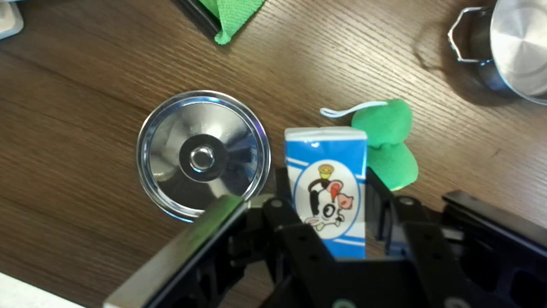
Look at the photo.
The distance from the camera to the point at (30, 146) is nine inches.
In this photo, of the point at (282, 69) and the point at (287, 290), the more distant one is the point at (282, 69).
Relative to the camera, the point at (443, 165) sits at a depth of ten inches.
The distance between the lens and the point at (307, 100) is nine inches.
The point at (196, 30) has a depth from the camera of nine inches.
